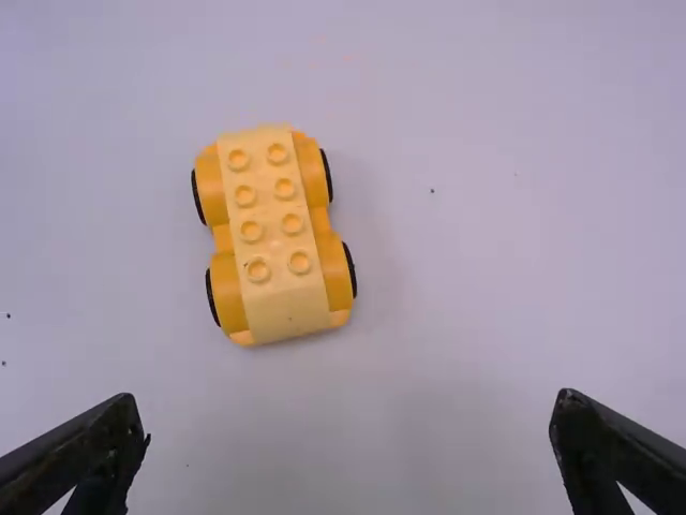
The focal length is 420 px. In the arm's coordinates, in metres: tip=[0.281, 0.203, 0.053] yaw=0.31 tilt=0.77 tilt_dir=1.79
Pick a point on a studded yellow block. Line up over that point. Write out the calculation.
Studded yellow block: at (280, 278)
Spot straight below the gripper: (330, 409)
Error right in the image ≈ -0.020 m
Error up in the image ≈ 0.048 m
Image right, in the arm's axes = (cos(yaw), sin(yaw)) = (cos(0.31), sin(0.31)) = (0.952, 0.305)
Image up, in the arm's axes = (-sin(yaw), cos(yaw)) = (-0.305, 0.952)
Move = error right × image right + error up × image up = -0.020 × (0.952, 0.305) + 0.048 × (-0.305, 0.952) = (-0.034, 0.040) m
Target = tip + move = (0.281, 0.203) + (-0.034, 0.040) = (0.247, 0.243) m
Distance to move = √((-0.034)² + 0.040²) = 0.052 m
Lined up before moving (within 0.02 m)? 0.052 ≥ 0.02, so no
